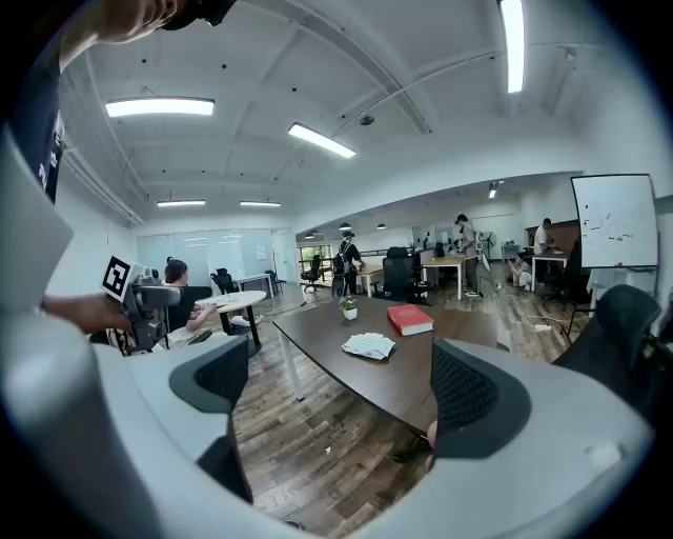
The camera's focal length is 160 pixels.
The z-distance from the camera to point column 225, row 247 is 4.72 meters.
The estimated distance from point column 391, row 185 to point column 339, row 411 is 3.84 meters.
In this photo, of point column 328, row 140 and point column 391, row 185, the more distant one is point column 391, row 185.
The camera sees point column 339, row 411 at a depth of 1.00 meters.
